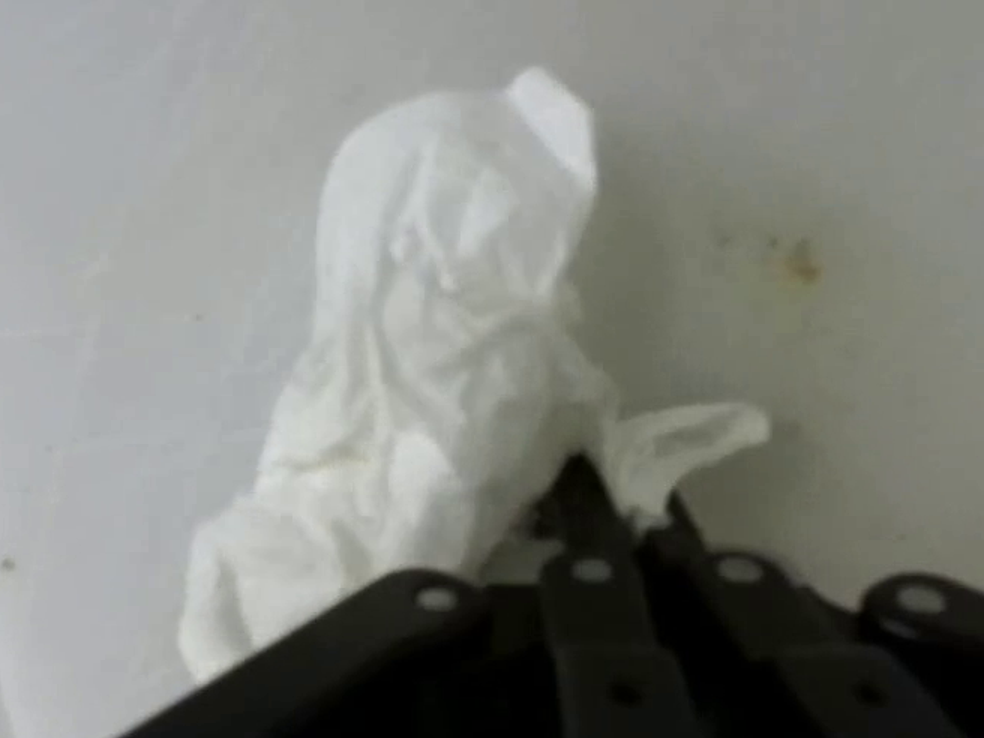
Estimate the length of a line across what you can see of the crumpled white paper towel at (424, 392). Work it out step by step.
Real span ~ 6.1 cm
Edges: (338, 150), (485, 564)
Span in the image = sqrt((485 - 338)**2 + (564 - 150)**2) = 439 px
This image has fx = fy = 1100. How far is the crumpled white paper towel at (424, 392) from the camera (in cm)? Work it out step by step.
Distance from the camera = focal length * real span / span in the image = 1100 * 6.1 / 439 = 15.3 cm
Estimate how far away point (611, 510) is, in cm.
14.6
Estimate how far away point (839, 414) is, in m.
0.17
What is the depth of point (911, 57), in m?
0.15
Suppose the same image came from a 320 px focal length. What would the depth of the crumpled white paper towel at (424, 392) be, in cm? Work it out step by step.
Distance from the camera = focal length * real span / span in the image = 320 * 6.1 / 439 = 4.4 cm
